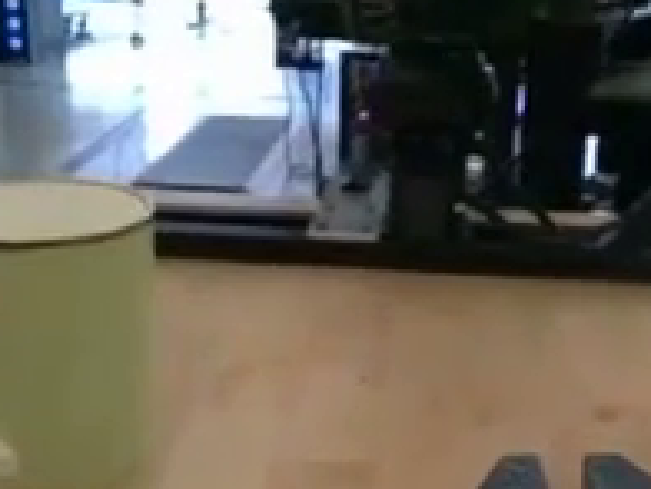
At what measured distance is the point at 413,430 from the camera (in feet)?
1.748

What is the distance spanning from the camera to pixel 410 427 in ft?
1.761

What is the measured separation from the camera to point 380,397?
0.572 metres

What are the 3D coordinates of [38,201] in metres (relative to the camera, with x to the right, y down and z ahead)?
(-0.122, -0.018, 0.483)

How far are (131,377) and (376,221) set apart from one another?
0.359 meters

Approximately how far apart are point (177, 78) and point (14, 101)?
787 millimetres

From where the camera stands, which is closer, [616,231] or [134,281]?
[134,281]

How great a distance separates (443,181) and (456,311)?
111 millimetres

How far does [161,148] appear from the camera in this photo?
403.4cm

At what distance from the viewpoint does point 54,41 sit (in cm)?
504.0

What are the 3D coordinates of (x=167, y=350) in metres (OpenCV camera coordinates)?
(-0.089, 0.062, 0.631)

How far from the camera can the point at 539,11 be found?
54.1 centimetres

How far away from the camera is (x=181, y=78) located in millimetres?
5186

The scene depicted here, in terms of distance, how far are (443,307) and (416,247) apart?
3.09 inches

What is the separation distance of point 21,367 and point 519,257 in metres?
0.412

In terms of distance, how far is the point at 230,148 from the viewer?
405.2 cm

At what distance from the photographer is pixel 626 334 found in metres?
0.660

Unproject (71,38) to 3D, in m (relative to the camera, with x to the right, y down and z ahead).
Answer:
(-1.148, -0.941, 5.176)

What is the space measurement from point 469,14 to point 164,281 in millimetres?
295
